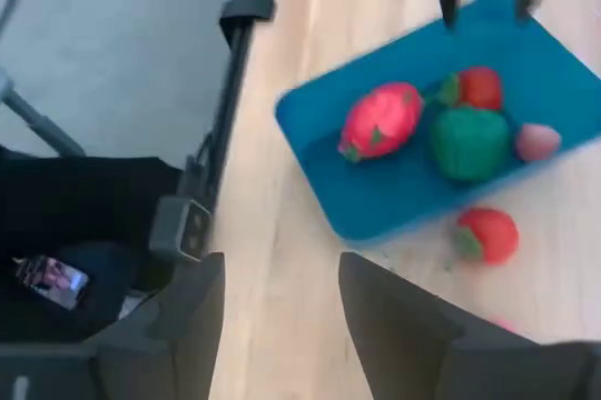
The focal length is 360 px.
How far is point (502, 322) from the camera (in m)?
0.24
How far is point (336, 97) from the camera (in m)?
0.29
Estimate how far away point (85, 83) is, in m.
1.61
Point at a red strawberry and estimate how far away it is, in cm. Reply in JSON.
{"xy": [472, 88], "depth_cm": 26.8}
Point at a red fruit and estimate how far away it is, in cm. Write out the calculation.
Location: (486, 232)
Edge pixels: (481, 260), (492, 208)
Apparent size = √((492 − 481)² + (260 − 208)²) = 53 px
Physical size ≈ 3.5 cm
Distance = focal length × physical size ÷ apparent size = 360 × 3.5 ÷ 53 = 23.8 cm
